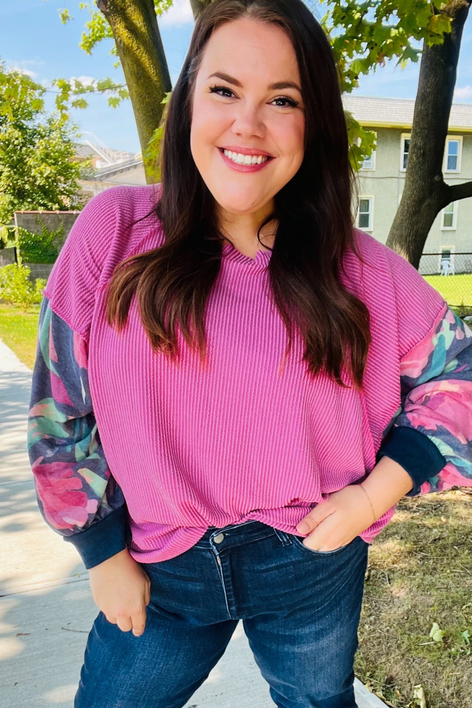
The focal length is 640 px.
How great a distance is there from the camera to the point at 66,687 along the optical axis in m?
2.11

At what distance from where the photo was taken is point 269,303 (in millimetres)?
1184

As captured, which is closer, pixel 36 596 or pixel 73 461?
pixel 73 461

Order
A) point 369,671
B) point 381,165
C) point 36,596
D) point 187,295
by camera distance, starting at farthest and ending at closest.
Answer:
point 381,165 → point 36,596 → point 369,671 → point 187,295

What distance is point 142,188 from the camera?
1300 millimetres

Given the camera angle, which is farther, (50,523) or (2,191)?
(2,191)

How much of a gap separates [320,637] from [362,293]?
67 centimetres

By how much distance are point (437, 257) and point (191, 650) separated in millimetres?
25322

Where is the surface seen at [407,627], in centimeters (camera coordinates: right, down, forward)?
(64, 102, 239)

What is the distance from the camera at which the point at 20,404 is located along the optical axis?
525 cm

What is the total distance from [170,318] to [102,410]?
0.21 m

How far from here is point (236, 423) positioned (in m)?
1.15

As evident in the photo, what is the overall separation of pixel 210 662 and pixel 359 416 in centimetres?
58

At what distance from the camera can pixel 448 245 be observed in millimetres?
26163

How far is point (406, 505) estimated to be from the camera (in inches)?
138

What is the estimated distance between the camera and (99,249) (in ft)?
3.79

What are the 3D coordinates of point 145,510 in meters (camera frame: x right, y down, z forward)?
(-0.17, 0.29, 1.20)

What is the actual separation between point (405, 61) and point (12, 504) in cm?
337

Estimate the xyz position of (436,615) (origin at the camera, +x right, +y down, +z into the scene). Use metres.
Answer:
(0.77, 1.00, 2.45)

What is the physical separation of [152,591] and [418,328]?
72cm

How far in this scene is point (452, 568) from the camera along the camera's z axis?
2.79m

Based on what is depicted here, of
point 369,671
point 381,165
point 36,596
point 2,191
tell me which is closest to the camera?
point 369,671

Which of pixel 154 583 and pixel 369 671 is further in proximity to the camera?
pixel 369 671
